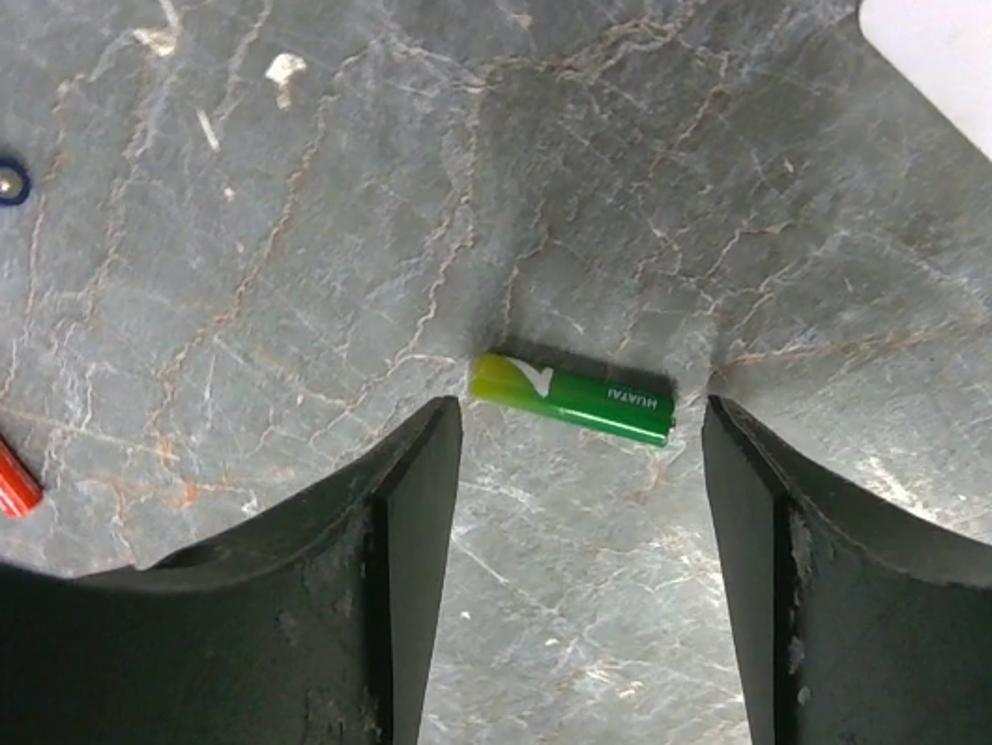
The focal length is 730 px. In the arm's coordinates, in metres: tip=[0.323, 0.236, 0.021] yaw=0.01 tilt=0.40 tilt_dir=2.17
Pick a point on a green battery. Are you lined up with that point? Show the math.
Green battery: pixel (603, 407)
Going straight down, the gripper lands at: (583, 403)
Error right in the image ≈ 0.005 m
Error up in the image ≈ -0.001 m
Image right, in the arm's axes = (cos(yaw), sin(yaw)) = (cos(0.01), sin(0.01)) = (1.000, 0.010)
Image up, in the arm's axes = (-sin(yaw), cos(yaw)) = (-0.010, 1.000)
Move = error right * image right + error up * image up = 0.005 * (1.000, 0.010) + (-0.001) * (-0.010, 1.000) = (0.005, -0.001) m
Goal = tip + move = (0.323, 0.236) + (0.005, -0.001) = (0.328, 0.235) m
Length of the move = sqrt(0.005^2 + (-0.001)^2) = 0.005 m
Lined up (within 0.02 m)? 0.005 < 0.02, so yes
